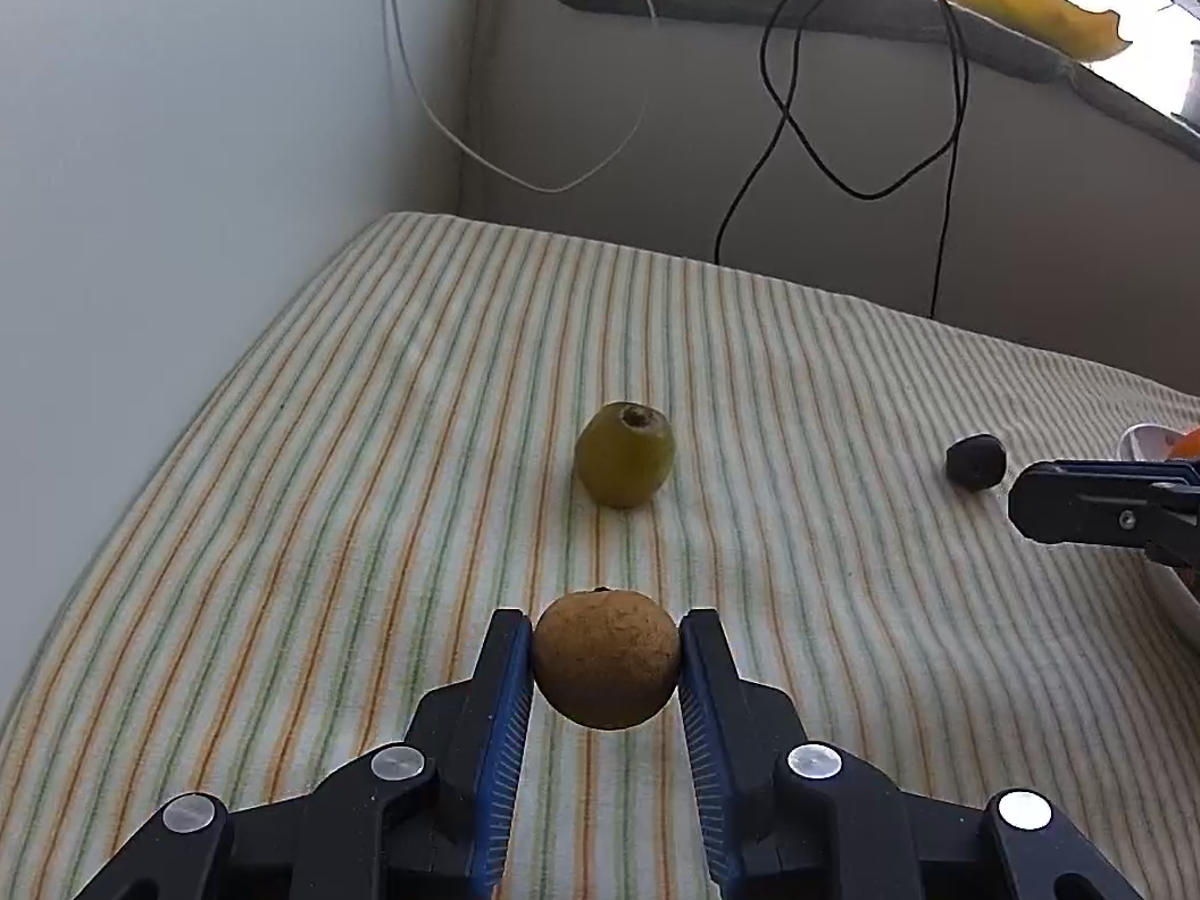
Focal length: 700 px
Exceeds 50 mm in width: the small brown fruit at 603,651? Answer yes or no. No.
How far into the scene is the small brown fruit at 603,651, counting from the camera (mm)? 104 mm.
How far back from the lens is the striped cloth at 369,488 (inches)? 8.4 in.
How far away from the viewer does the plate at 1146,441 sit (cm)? 27.1 cm.
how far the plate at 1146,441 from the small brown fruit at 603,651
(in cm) 31.9 cm.
